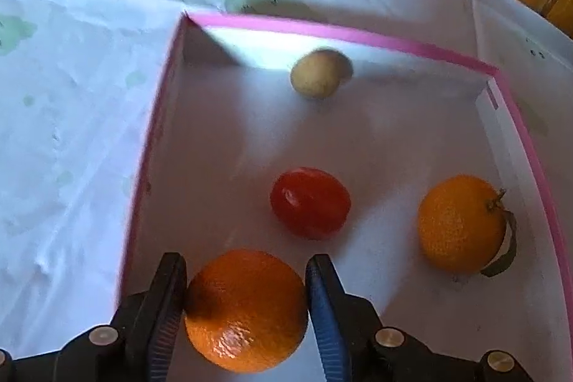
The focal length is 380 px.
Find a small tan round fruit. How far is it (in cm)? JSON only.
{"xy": [316, 73], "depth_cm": 18.0}
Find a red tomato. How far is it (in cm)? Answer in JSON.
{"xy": [311, 202], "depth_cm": 13.8}
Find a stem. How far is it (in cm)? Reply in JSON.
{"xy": [496, 201], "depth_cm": 12.8}
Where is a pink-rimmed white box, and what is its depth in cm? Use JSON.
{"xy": [535, 165], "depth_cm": 15.7}
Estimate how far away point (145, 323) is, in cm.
8.2
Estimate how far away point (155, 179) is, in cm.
14.9
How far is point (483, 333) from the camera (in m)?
0.136
